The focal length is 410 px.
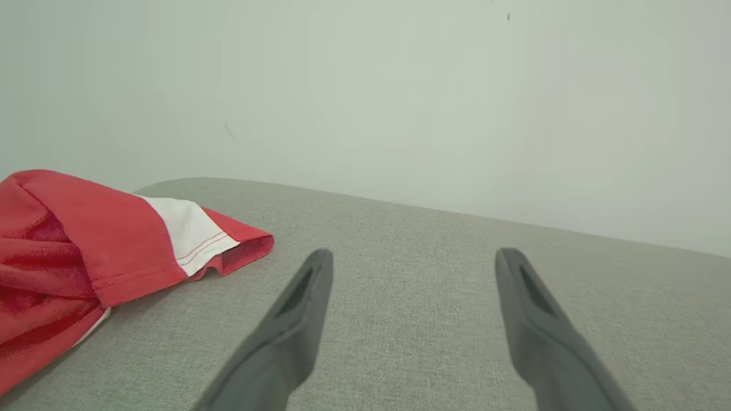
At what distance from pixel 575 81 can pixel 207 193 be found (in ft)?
1.709

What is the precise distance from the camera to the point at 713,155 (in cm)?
57.9

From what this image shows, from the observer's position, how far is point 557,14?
0.557m

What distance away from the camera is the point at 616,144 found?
0.598m

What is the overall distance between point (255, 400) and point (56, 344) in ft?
0.782

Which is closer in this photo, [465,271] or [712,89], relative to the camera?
[465,271]

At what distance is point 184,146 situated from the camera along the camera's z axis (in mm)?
707

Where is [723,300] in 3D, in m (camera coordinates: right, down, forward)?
(0.347, 0.090, 0.345)

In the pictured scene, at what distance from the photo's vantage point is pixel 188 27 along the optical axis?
642 millimetres

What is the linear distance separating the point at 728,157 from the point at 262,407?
780mm

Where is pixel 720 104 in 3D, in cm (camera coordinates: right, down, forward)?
(52.4, -15.3, 55.5)

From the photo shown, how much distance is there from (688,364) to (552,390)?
11.44 inches

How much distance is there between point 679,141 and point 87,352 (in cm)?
75.2

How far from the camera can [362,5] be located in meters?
0.595

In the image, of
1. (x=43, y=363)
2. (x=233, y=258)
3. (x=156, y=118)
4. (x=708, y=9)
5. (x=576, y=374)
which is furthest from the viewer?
(x=156, y=118)

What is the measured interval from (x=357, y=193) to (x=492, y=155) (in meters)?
0.227

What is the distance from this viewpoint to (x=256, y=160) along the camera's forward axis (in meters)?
0.697

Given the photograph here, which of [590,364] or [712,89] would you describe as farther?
[712,89]

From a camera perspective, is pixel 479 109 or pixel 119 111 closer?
pixel 479 109

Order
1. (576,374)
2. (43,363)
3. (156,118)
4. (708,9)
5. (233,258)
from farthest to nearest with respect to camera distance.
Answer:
(156,118)
(708,9)
(233,258)
(43,363)
(576,374)

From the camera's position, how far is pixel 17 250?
24.6 cm

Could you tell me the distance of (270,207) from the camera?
45.7cm

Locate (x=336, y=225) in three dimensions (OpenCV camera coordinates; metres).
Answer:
(-0.029, 0.021, 0.417)
